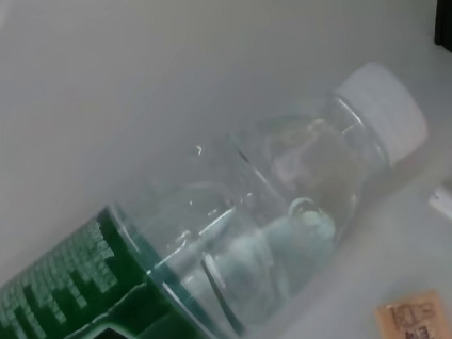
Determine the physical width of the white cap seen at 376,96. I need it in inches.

roughly 0.7 inches

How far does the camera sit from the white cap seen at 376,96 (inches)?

roughly 8.3 inches

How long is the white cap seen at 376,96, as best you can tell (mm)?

roughly 33 millimetres

